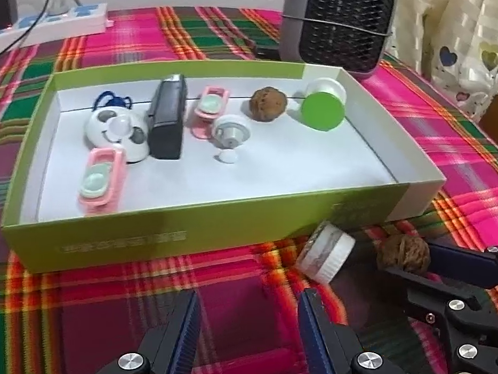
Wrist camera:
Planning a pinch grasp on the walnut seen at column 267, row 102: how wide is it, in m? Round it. 0.03 m
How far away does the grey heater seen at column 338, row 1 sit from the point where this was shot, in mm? 254 mm
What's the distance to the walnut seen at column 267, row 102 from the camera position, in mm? 223 mm
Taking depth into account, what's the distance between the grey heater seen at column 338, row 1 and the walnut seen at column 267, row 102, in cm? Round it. 14 cm
